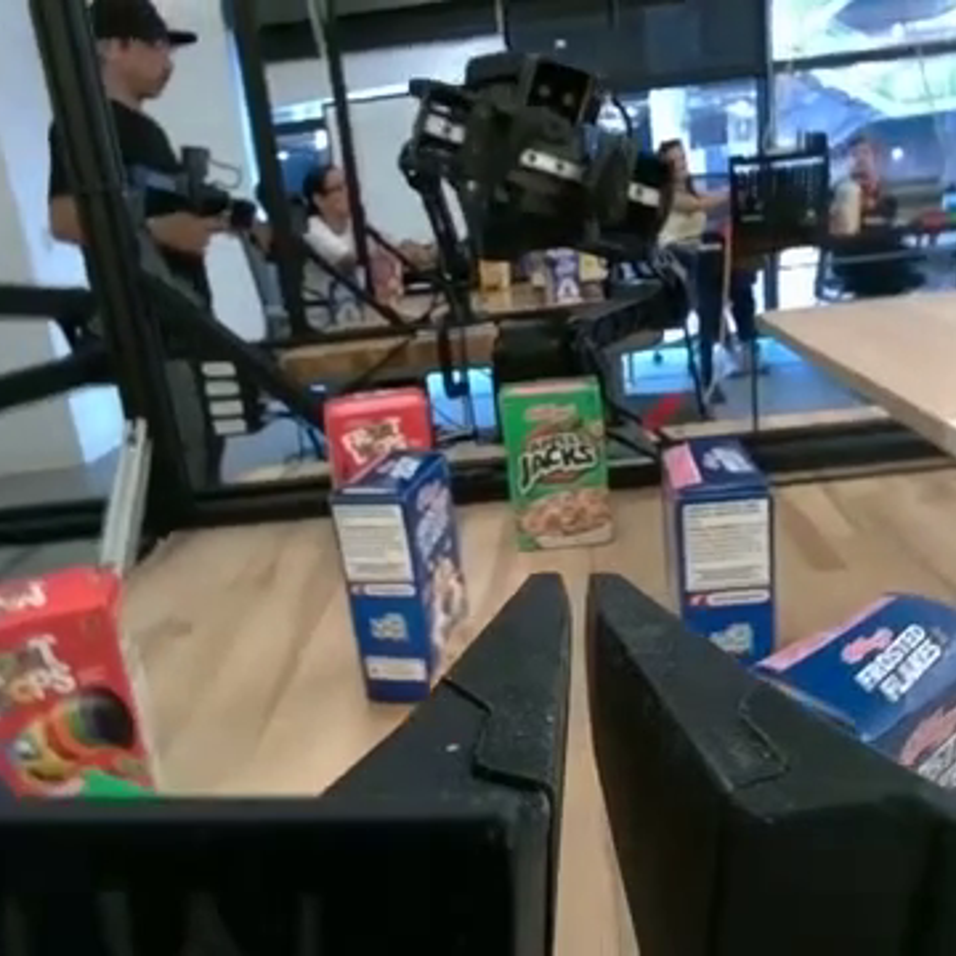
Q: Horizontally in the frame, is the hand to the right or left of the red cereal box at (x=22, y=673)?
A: Right.
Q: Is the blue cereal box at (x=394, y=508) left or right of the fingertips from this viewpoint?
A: Left.
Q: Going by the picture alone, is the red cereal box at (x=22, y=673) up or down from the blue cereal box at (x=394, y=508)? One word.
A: Down.
